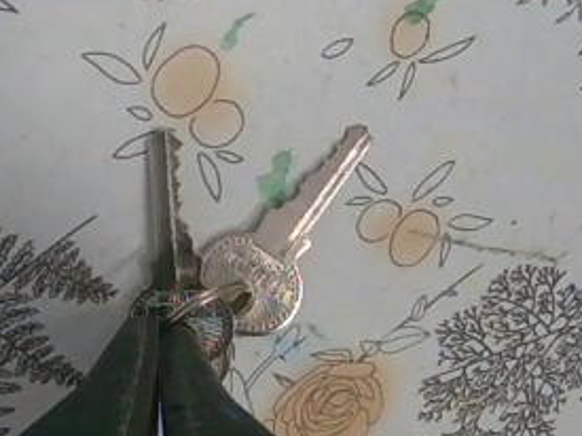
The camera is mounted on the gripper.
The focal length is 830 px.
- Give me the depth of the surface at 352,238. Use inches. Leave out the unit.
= 6.6
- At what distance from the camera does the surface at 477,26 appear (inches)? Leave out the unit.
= 6.3
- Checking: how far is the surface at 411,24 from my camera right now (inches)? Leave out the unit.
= 6.1
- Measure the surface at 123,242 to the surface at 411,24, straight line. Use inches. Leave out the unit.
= 2.6
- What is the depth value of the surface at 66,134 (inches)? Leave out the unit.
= 5.3
